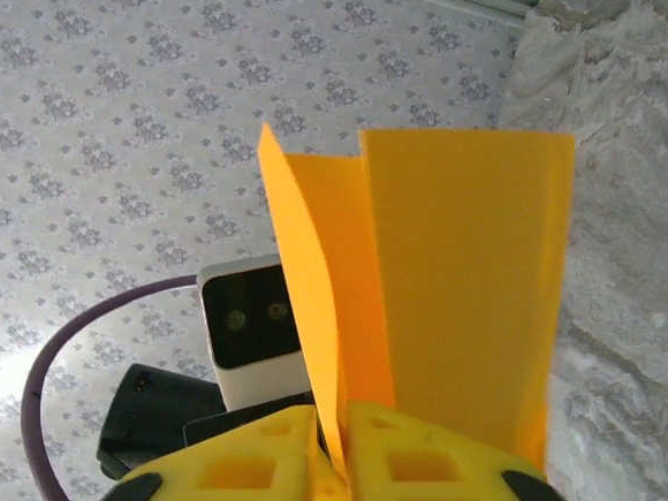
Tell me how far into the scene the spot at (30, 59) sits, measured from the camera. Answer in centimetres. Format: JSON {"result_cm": 61.2}
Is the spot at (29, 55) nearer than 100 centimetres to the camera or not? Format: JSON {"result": true}
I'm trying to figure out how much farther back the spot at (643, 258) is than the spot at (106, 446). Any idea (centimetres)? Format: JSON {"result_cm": 9.3}
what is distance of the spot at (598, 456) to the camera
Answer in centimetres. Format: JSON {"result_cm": 33.0}
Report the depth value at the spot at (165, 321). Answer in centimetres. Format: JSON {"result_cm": 66.0}
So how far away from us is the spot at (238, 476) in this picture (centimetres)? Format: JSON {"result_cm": 7.1}
